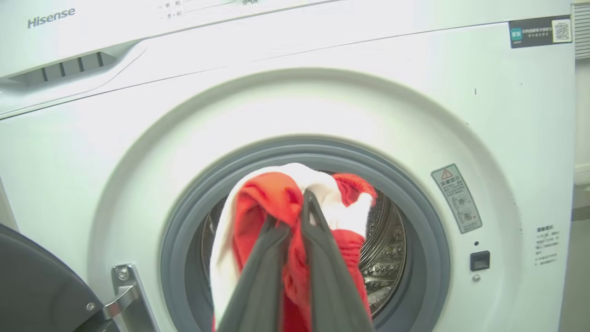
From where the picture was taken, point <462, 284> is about 259 millimeters away.
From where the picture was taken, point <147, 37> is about 192 millimeters away.
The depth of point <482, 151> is 213 millimeters.
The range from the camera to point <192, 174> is 235 millimeters.
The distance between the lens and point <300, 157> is 226 millimeters.
